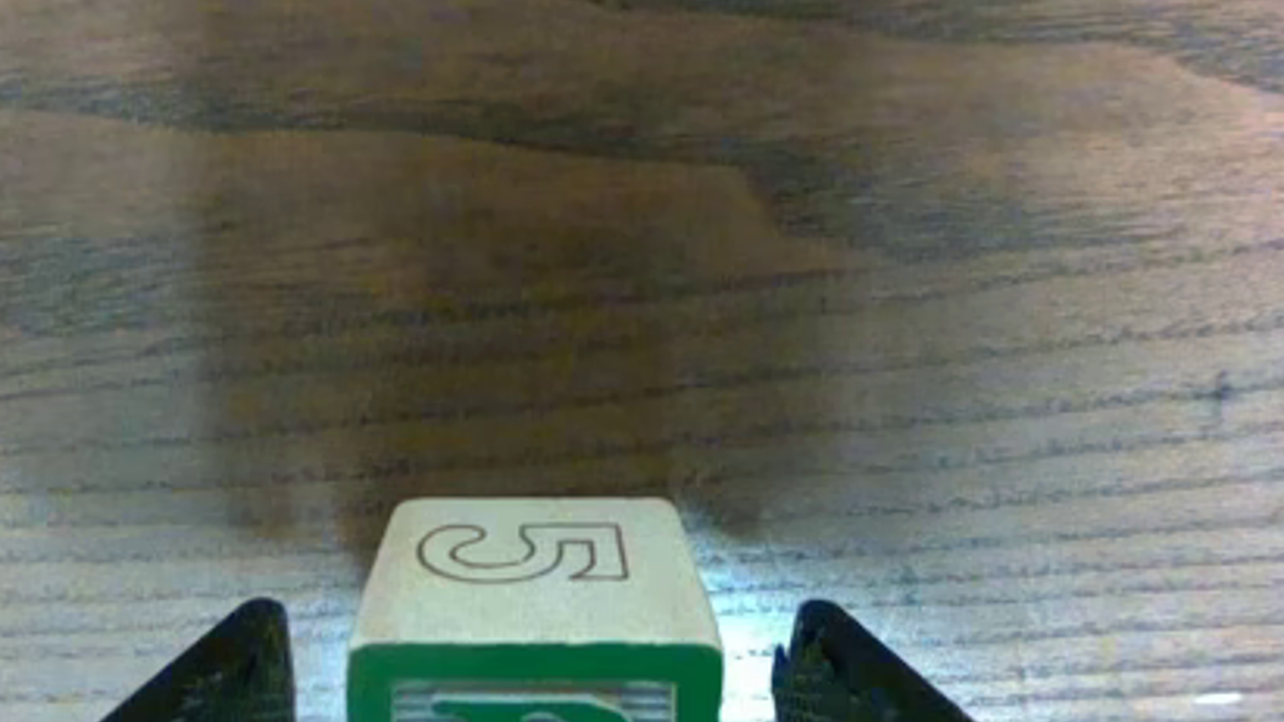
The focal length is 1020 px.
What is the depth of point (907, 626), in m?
0.11
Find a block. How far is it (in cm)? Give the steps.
Location: (538, 648)
Opposite edges: (348, 681), (720, 681)
Size in pixels = 720 - 348 = 372 px
Real size: about 2.8 cm
Depth = focal length * real size / size in pixels = 1020 * 2.8 / 372 = 7.7 cm
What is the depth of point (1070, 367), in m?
0.10
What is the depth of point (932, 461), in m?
0.11
